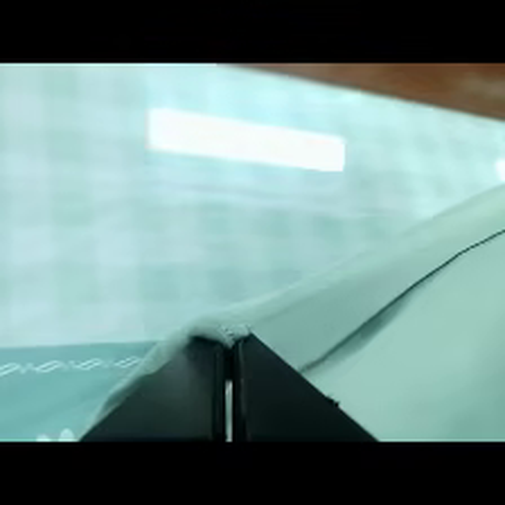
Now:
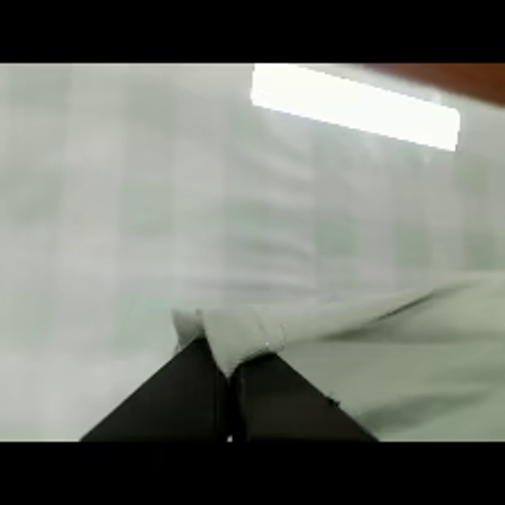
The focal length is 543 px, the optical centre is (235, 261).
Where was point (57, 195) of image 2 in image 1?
out of view
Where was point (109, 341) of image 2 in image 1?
out of view
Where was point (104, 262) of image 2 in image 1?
out of view
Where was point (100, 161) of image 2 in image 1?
out of view
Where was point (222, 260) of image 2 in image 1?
[29, 159]
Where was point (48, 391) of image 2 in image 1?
out of view
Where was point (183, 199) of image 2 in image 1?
out of view
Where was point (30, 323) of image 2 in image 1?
out of view
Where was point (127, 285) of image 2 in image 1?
out of view
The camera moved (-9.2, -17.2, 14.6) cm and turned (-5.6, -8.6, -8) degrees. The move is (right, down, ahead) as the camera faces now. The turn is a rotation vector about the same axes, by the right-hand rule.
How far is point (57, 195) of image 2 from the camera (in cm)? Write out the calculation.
Same point in image 1: out of view, so can't triangulate
Estimated depth ≈ 36.2 cm
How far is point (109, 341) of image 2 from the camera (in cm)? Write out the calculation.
Same point in image 1: out of view, so can't triangulate
Estimated depth ≈ 35.0 cm
